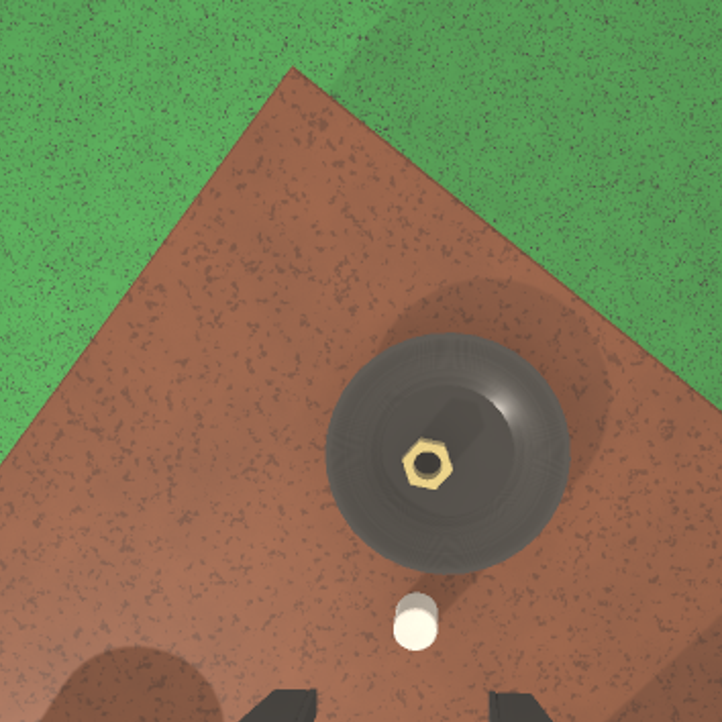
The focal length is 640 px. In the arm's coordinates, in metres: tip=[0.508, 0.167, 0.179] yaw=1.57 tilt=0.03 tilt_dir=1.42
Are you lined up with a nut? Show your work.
Nut: pixel (417, 474)
Where the gripper would land: (425, 450)
Gap right in the picture ~ -0.005 m
Gap up in the picture ~ -0.012 m
Picture right, in the arm's axes = (cos(yaw), sin(yaw)) = (cos(1.57), sin(1.57)) = (0.001, 1.000)
Picture up, in the arm's axes = (-sin(yaw), cos(yaw)) = (-1.000, 0.001)
Move = gap right * picture right + gap up * picture up = -0.005 * (0.001, 1.000) + (-0.012) * (-1.000, 0.001) = (0.012, -0.005) m
Goal = tip + move = (0.508, 0.167) + (0.012, -0.005) = (0.520, 0.162) m
Length of the move = sqrt(0.012**2 + (-0.005)**2) = 0.013 m
Lined up (within 0.02 m)? 0.013 < 0.02, so yes
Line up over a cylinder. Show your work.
Cylinder: pixel (417, 621)
Where the gripper would land: (425, 450)
Gap right in the picture ~ -0.005 m
Gap up in the picture ~ -0.096 m
Picture right, in the arm's axes = (cos(yaw), sin(yaw)) = (cos(1.57), sin(1.57)) = (0.001, 1.000)
Picture up, in the arm's axes = (-sin(yaw), cos(yaw)) = (-1.000, 0.001)
Move = gap right * picture right + gap up * picture up = -0.005 * (0.001, 1.000) + (-0.096) * (-1.000, 0.001) = (0.096, -0.005) m
Goal = tip + move = (0.508, 0.167) + (0.096, -0.005) = (0.604, 0.162) m
Length of the move = sqrt(0.096**2 + (-0.005)**2) = 0.096 m
Already lined up (within 0.02 m)? 0.096 >= 0.02, so no
